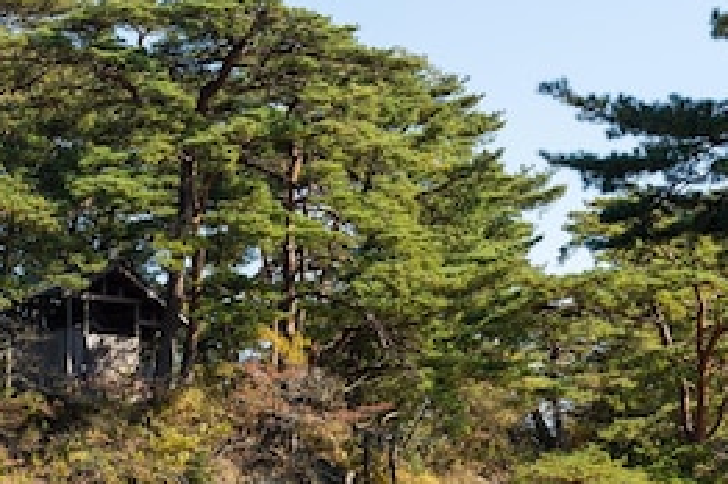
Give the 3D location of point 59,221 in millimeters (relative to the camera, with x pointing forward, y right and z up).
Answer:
(37715, -7262, 509)

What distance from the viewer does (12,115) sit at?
39.7 meters

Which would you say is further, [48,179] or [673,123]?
[48,179]

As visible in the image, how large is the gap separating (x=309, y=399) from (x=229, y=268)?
4615 millimetres

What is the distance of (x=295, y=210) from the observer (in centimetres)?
3988

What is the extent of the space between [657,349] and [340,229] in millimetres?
9529

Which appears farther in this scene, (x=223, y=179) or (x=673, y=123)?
(x=223, y=179)

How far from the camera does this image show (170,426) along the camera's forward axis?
36.4 metres

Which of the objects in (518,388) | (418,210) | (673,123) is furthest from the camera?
(418,210)

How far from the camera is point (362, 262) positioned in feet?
124

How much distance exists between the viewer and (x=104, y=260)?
126 ft

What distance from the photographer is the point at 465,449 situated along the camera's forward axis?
133ft

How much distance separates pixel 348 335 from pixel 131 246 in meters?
5.93

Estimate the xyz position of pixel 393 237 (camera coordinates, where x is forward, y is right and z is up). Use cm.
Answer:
(3774, 68, 9)

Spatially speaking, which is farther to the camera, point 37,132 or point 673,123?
point 37,132

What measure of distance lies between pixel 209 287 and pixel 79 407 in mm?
4252

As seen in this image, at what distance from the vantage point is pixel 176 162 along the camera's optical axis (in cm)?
3766

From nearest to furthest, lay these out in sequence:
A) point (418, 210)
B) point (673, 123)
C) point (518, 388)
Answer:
point (673, 123), point (518, 388), point (418, 210)

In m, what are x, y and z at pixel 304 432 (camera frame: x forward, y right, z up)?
(37.27, -1.40, -4.48)

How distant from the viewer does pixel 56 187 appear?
4000 centimetres

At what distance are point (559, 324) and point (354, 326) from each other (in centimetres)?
810

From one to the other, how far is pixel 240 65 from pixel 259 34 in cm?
111

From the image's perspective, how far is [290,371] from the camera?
3729 centimetres
